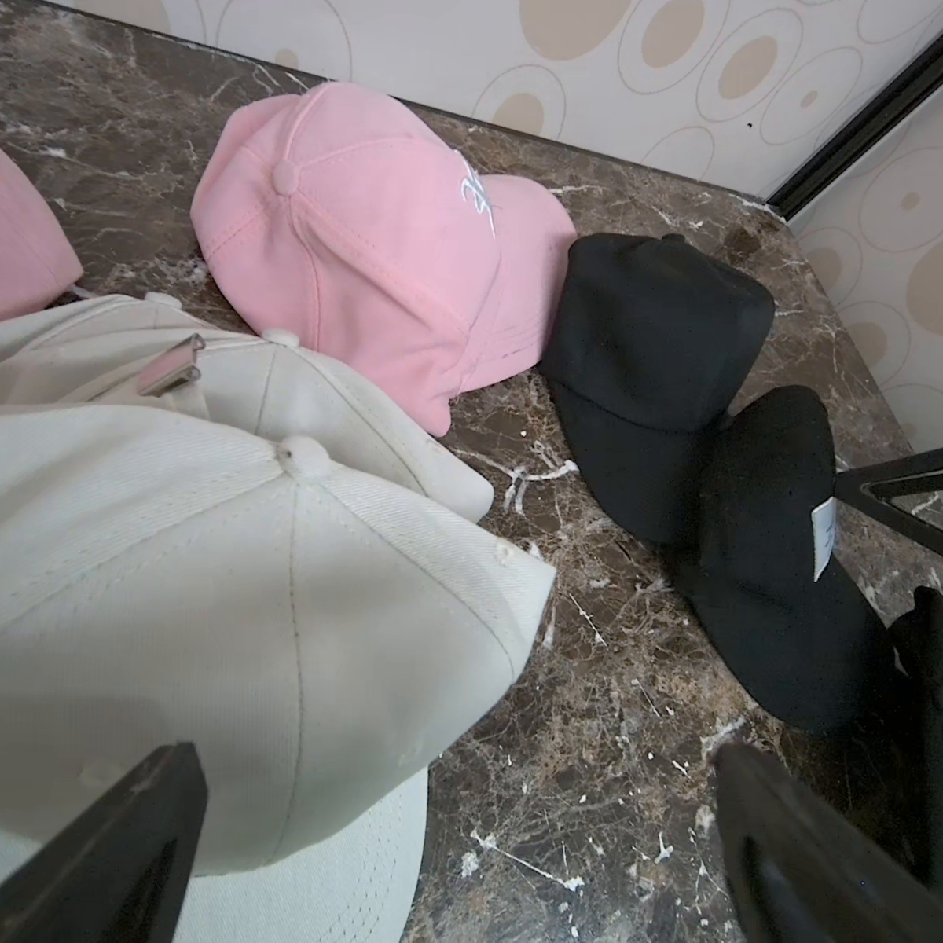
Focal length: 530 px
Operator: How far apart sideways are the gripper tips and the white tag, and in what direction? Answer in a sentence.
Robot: In the left-right direction, the white tag is displaced from the claw by 223 mm to the right.
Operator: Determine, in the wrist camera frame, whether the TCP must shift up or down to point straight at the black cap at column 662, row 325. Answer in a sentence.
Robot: In the camera picture, the vertical way to aim at the black cap at column 662, row 325 is up.
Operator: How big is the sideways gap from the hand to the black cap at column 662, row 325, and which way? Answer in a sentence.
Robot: In the left-right direction, the black cap at column 662, row 325 is displaced from the claw by 135 mm to the right.
